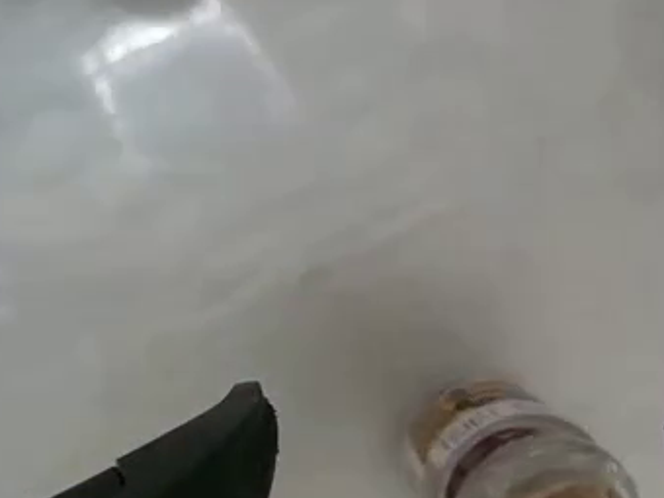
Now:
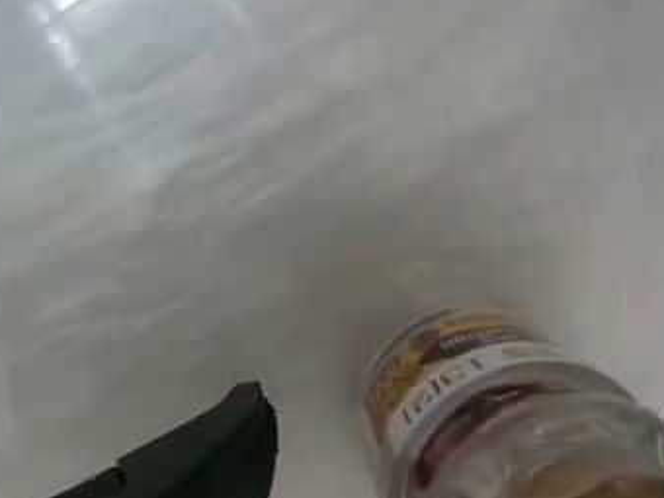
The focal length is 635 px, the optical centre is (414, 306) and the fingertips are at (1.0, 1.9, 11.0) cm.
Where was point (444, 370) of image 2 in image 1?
[471, 415]
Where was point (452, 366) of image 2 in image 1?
[477, 413]
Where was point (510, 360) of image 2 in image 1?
[515, 411]
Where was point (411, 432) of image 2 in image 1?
[448, 455]
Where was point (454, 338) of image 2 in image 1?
[478, 395]
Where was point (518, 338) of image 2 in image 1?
[522, 397]
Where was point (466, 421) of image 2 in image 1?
[483, 450]
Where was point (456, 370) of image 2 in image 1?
[479, 416]
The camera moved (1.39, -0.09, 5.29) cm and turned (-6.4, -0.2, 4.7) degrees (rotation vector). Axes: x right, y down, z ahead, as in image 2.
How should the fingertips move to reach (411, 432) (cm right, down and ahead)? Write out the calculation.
In image 1: (448, 455)
Lens distortion: small
With the camera's turn undone = (448, 455) rotated by (6.4, 0.2, -4.7) degrees = (459, 379)
Shift in y = 379 - 432 = -53 px
Pixels from centre = 379 - 306 = 73 px
Depth = (focal length * move down - pixels from centre * move ahead) / shift = (635 * (-0.09) - 73 * 5.29) / (-53) = (-57.15 - 386.17) / (-53) = -443.32 / (-53) = 8.4 cm
Right of the camera = (x - centre x) * depth / focal length = (411 - 414) * 8.4 / 635 = 0.0 cm
Down from the camera = (y - centre y) * depth / focal length = (432 - 306) * 8.4 / 635 = 1.7 cm
Offset = (right, down, depth) - fingertips = (0.0, 1.7, 8.4) - (1.0, 1.9, 11.0) = (-1.0, -0.2, -2.6) cm
Between the fingers? maybe
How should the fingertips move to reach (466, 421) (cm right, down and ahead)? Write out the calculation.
In image 1: (483, 450)
Lens distortion: small
With the camera's turn undone = (483, 450) rotated by (6.4, 0.2, -4.7) degrees = (492, 371)
Shift in y = 371 - 421 = -50 px
Pixels from centre = 371 - 306 = 65 px
Depth = (focal length * move down - pixels from centre * move ahead) / shift = (635 * (-0.09) - 65 * 5.29) / (-50) = (-57.15 - 343.85) / (-50) = -401 / (-50) = 8.0 cm
Right of the camera = (x - centre x) * depth / focal length = (466 - 414) * 8.0 / 635 = 0.7 cm
Down from the camera = (y - centre y) * depth / focal length = (421 - 306) * 8.0 / 635 = 1.4 cm
Offset = (right, down, depth) - fingertips = (0.7, 1.4, 8.0) - (1.0, 1.9, 11.0) = (-0.3, -0.5, -3.0) cm
Between the fingers? maybe
